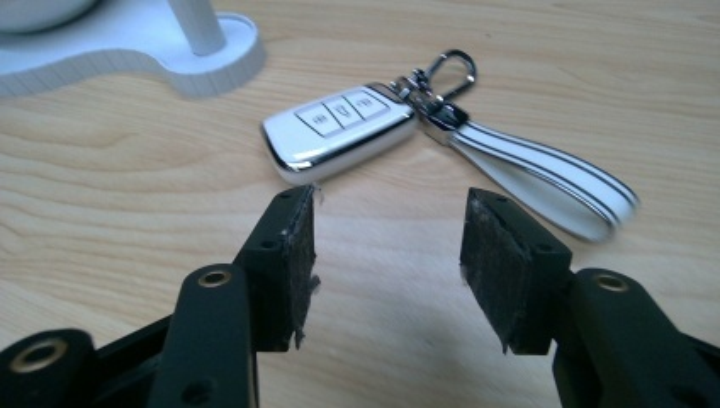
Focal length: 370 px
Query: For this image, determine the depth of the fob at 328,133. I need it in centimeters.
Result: The fob at 328,133 sits about 16.0 cm away.
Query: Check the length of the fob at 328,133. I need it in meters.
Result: 0.065 m.
